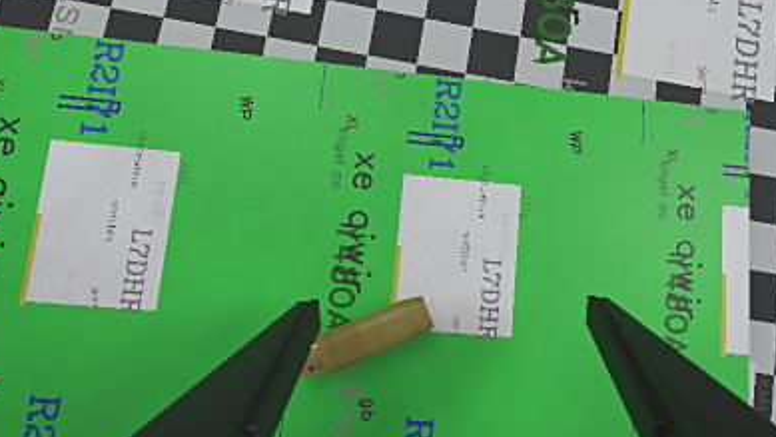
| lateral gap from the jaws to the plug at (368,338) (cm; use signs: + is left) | 2.3 |
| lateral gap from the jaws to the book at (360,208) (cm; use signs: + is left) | 2.7 |
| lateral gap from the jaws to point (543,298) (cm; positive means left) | -2.7 |
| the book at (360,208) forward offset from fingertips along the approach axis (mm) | 34 |
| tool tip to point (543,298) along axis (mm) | 28 |
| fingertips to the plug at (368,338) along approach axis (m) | 0.012 |
